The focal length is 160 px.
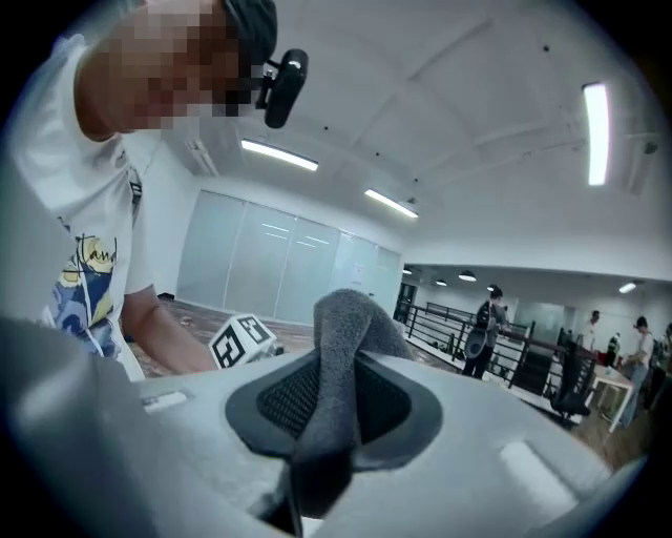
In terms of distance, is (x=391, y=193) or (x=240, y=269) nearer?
(x=240, y=269)

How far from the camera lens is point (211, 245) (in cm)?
263.0

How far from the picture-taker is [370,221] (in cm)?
391.9

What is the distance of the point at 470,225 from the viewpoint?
2714mm

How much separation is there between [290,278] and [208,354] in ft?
6.825

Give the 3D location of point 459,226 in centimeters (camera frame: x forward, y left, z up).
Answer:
(296.4, -268.4, 96.7)

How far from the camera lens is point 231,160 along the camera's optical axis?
2587 mm

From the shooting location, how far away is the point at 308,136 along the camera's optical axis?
2.393m

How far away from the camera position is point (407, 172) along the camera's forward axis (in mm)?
2811

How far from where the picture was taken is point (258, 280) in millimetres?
3030

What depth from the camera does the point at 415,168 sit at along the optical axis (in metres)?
2.644

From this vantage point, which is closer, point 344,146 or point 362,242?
point 344,146

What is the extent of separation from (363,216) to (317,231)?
1265 millimetres

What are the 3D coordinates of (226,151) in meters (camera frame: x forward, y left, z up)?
(2.496, 2.377, 2.513)

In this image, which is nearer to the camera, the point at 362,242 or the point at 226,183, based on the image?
the point at 226,183

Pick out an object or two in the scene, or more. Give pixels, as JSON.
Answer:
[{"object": "cloth", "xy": [347, 347]}]

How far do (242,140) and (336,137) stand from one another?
1.595 m

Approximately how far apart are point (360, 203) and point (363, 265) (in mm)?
1560
